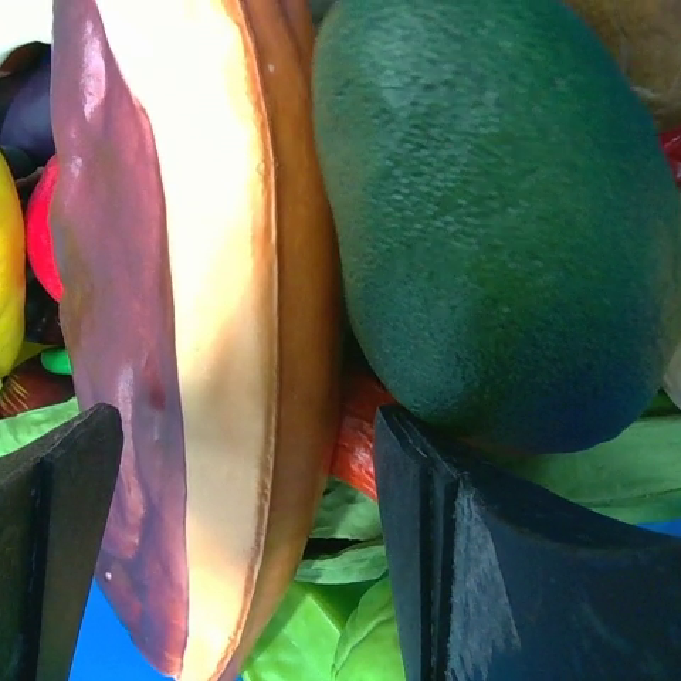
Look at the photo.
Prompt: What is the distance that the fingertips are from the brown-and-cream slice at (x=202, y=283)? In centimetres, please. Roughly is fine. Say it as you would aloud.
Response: four centimetres

